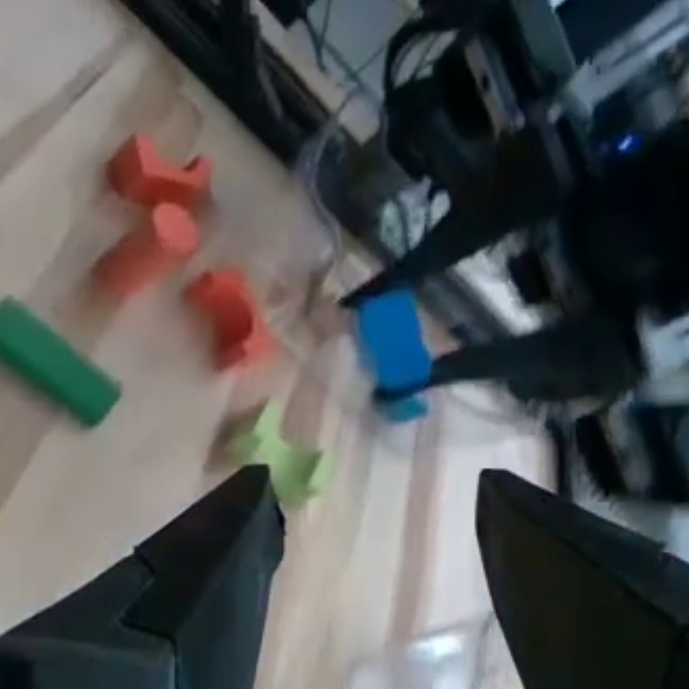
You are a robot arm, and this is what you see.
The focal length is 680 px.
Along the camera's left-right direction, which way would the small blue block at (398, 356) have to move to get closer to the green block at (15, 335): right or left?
Left
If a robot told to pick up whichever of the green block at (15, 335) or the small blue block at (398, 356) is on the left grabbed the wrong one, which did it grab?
The small blue block
